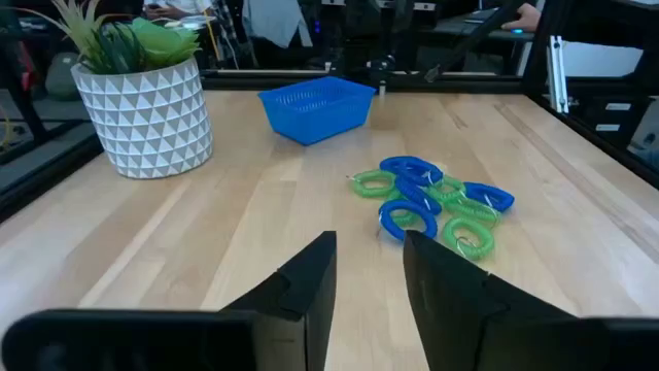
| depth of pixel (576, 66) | 68.0 centimetres |
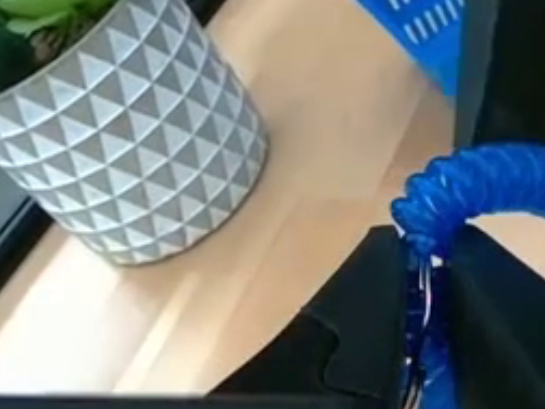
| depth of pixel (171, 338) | 35.5 centimetres |
